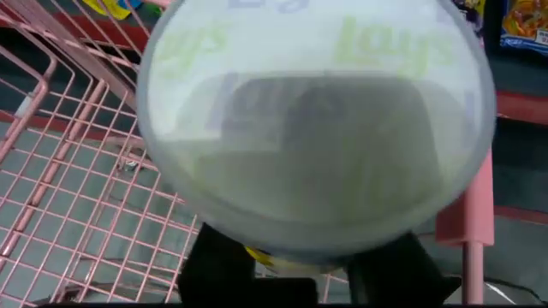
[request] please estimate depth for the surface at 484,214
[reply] 0.131 m
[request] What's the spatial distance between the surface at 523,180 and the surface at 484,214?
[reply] 0.876 m
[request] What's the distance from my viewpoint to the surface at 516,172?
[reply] 0.778 m
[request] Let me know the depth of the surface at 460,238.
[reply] 0.132 m
